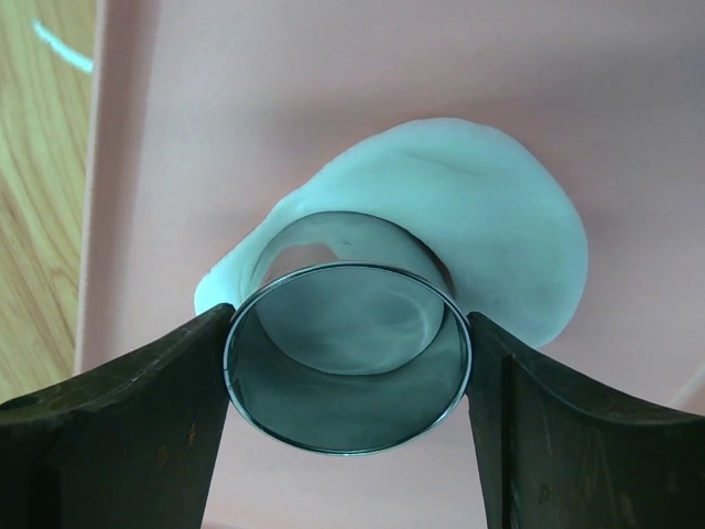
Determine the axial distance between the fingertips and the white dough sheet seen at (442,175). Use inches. 1.0in
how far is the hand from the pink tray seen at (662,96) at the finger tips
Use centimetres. 10.9cm
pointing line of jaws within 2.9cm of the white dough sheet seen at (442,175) nope
